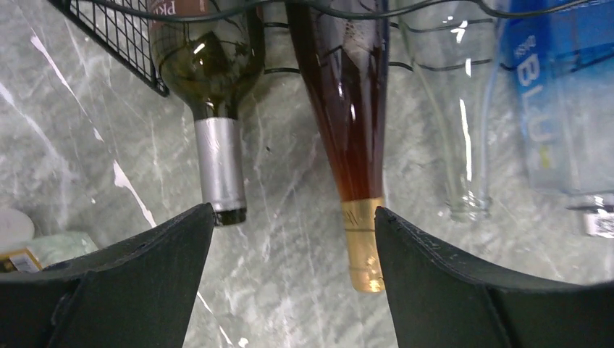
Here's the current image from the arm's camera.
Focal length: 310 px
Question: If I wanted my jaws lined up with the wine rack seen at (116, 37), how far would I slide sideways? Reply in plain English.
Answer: To be in line with the wine rack seen at (116, 37), the fingertips should slide 146mm to the left.

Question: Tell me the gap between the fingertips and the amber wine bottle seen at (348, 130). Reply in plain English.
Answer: Measured from the fingertips, the amber wine bottle seen at (348, 130) is 81mm away.

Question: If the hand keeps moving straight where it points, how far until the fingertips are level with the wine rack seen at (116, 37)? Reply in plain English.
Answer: The along-axis distance from the fingertips to the wine rack seen at (116, 37) works out to 158mm.

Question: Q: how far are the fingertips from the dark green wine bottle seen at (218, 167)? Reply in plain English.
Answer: Distance from the claw tips to the dark green wine bottle seen at (218, 167) is estimated at 72mm.

